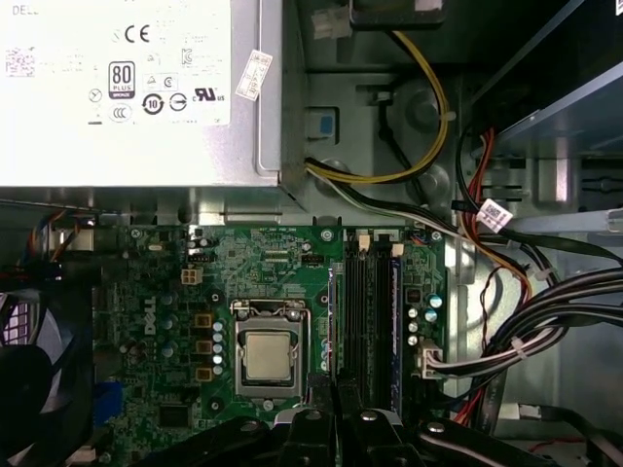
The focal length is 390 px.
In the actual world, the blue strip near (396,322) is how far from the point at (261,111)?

6.8 in

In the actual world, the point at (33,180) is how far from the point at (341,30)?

5.9 in

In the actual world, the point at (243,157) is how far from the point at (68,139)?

2.3 in

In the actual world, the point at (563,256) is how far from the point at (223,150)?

9.9 in

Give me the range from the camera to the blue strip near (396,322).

9.7 in

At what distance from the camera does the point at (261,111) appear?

4.7 in

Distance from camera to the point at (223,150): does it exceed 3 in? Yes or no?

Yes

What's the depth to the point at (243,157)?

4.7 in

